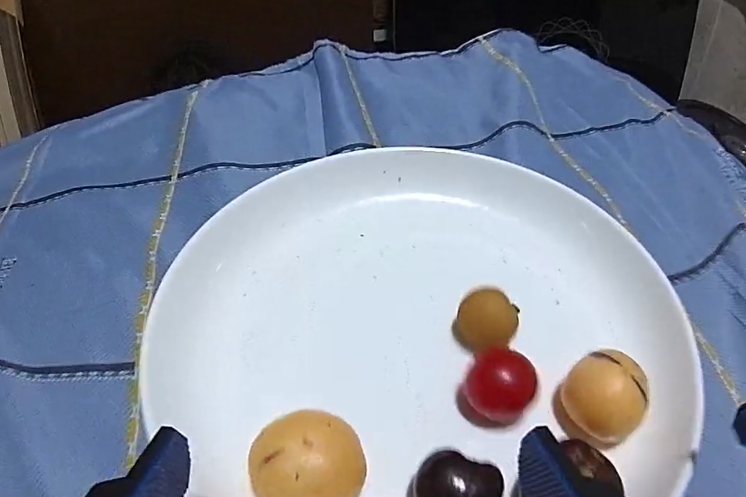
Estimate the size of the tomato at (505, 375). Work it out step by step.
Actual size: about 3.0 cm
Opposite edges: (482, 416), (519, 353)
Apparent size = sqrt((519 - 482)^2 + (416 - 353)^2) = 73 px
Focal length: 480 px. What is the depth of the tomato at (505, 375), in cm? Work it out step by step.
Depth = focal length * actual size / apparent size = 480 * 3.0 / 73 = 19.7 cm
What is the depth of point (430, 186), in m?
0.284
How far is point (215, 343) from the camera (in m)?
0.221
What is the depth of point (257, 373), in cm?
21.9
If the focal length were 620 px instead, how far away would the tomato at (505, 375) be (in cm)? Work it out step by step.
Depth = focal length * actual size / apparent size = 620 * 3.0 / 73 = 25.5 cm
